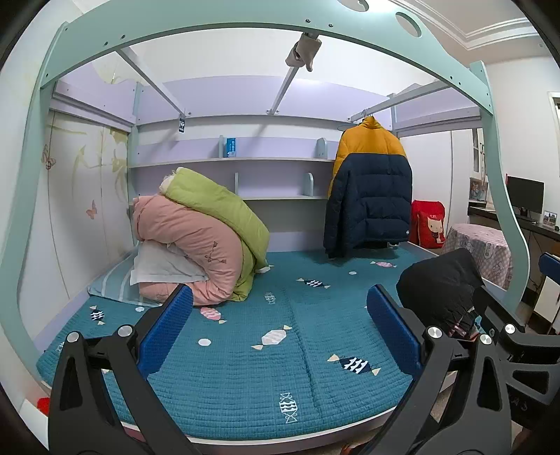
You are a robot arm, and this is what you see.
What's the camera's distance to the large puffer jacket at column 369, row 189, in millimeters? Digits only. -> 1150
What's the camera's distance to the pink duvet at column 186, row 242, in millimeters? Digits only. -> 777
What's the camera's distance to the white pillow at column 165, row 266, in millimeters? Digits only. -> 787
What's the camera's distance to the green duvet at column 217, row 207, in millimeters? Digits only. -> 906
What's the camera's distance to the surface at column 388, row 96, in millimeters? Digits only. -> 1251
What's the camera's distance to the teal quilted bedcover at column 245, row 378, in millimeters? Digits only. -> 548
